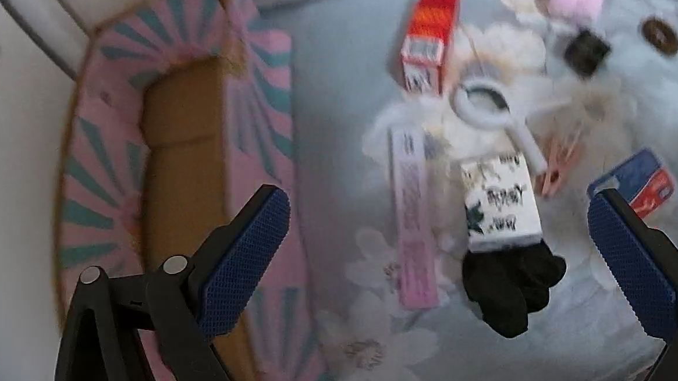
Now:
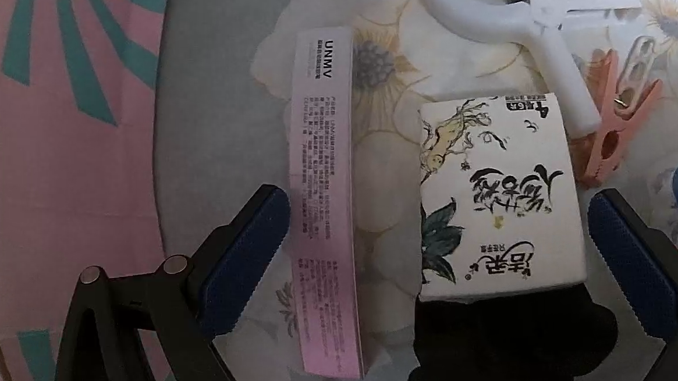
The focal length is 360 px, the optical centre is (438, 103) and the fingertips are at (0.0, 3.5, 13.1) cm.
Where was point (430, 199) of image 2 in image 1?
[469, 203]
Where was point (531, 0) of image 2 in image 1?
[510, 108]
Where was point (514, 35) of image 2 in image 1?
[502, 127]
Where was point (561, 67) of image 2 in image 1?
[527, 142]
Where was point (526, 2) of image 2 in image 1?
[508, 109]
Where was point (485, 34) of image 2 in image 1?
[488, 127]
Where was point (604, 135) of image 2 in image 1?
[551, 173]
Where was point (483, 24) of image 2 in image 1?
[487, 122]
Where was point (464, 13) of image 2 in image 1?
[476, 117]
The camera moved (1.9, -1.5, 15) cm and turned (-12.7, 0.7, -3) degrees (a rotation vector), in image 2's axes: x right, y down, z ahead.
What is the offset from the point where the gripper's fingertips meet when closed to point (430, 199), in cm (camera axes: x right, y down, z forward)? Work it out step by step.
In image 1: (469, 203)
Lens distortion: small
With the camera's turn undone = (469, 203) rotated by (12.7, -0.7, 3) degrees = (460, 122)
Shift in y = 122 - 199 = -77 px
Pixels from centre = 122 - 103 = 19 px
Depth = (focal length · move down - pixels from centre · move ahead) / shift = (360 · (-1.5) - 19 · 15) / (-77) = (-540 - 285) / (-77) = -825 / (-77) = 10.7 cm
Right of the camera ≈ -0.2 cm
Down from the camera ≈ 3.0 cm
From the fingertips = (right, down, depth) - fingertips = (-0.2, 3.0, 10.7) - (0.0, 3.5, 13.1) = (-0.2, -0.5, -2.4) cm
Between the fingers? maybe
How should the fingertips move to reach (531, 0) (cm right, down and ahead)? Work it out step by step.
In image 1: (510, 108)
Lens distortion: too large to triangulate
Depth by eye ≈ 14.5 cm
Right of the camera ≈ 4.0 cm
Down from the camera ≈ -4.4 cm
From the fingertips = (right, down, depth) - fingertips = (4.0, -4.4, 14.5) - (0.0, 3.5, 13.1) = (4.0, -7.9, 1.4) cm
Between the fingers? no
